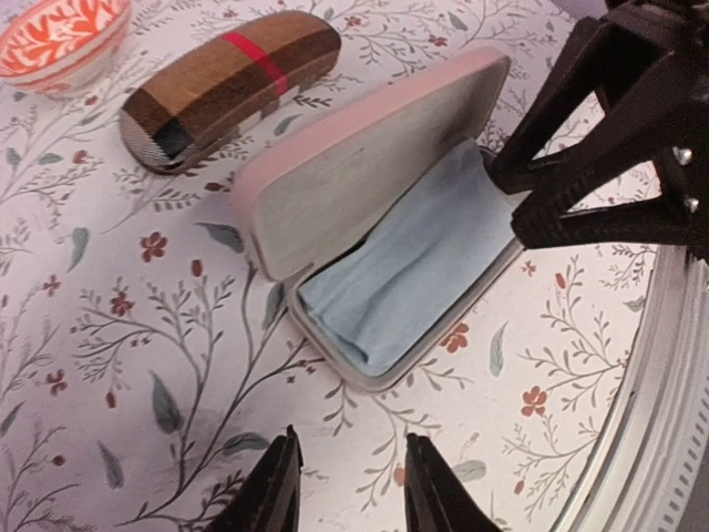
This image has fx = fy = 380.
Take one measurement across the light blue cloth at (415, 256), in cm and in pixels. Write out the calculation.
Actual size ≈ 5.8 cm
Edges: (382, 219), (455, 300)
Size in the image = √((455 - 382)² + (300 - 219)²) = 109 px
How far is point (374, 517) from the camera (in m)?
0.154
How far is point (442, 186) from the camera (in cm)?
20.3
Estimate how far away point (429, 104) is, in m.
0.149
